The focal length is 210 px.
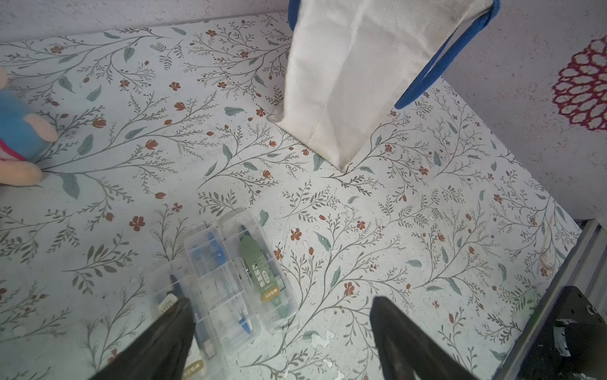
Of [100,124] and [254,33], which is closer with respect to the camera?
[100,124]

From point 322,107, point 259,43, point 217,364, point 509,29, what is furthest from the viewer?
point 509,29

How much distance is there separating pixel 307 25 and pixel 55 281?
1.169ft

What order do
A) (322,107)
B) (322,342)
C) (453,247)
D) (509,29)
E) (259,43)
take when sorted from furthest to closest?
(509,29) → (259,43) → (453,247) → (322,107) → (322,342)

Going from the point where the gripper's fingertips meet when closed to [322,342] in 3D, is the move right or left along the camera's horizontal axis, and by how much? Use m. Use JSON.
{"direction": "right", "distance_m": 0.039}

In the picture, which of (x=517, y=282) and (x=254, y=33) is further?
(x=254, y=33)

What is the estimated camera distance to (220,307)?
22.6 cm

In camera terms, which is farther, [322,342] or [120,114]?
[120,114]

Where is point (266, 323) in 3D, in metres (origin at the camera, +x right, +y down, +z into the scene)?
(-0.024, 0.138, 0.230)

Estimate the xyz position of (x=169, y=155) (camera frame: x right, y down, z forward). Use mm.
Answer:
(-164, -41, 292)

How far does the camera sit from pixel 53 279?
0.215 metres

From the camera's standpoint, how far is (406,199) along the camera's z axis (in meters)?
0.351

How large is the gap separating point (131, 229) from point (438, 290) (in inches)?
16.10

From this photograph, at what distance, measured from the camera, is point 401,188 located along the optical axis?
0.358 meters

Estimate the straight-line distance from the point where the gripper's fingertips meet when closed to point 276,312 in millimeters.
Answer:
162

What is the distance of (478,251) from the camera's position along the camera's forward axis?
34.4 cm

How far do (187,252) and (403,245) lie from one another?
0.296m

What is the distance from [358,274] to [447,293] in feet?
0.455

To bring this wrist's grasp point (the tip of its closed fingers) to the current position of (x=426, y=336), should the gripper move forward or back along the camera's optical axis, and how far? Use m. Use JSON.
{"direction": "back", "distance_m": 0.026}

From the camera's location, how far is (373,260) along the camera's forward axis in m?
0.298

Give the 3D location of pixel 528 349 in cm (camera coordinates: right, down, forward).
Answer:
(33.1, 20.9, 29.3)

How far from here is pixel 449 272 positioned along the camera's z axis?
0.318 meters

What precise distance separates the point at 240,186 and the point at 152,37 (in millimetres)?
305

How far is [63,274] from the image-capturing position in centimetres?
21.8

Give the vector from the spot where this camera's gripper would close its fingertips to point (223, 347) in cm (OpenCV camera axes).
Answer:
(-6.5, 9.9, 11.7)

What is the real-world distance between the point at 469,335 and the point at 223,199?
0.373m

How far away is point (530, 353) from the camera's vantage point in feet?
0.952
